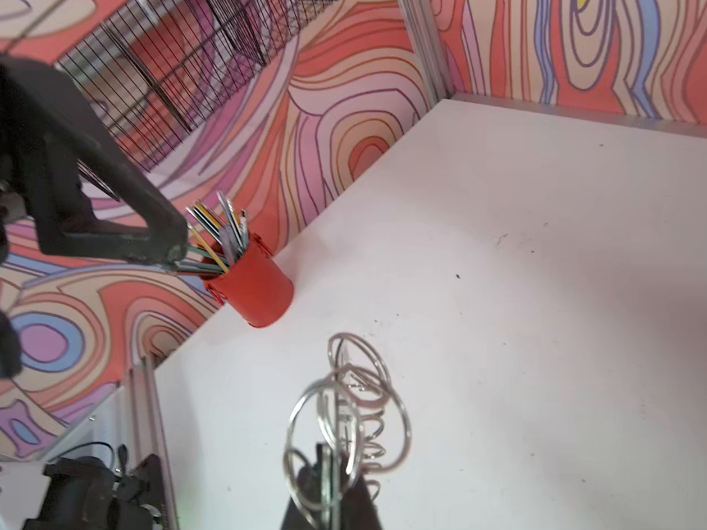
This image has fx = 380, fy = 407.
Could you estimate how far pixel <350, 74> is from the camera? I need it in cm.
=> 67.6 cm.
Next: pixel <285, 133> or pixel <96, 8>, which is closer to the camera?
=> Pixel <96, 8>.
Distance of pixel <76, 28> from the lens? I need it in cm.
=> 43.8 cm.
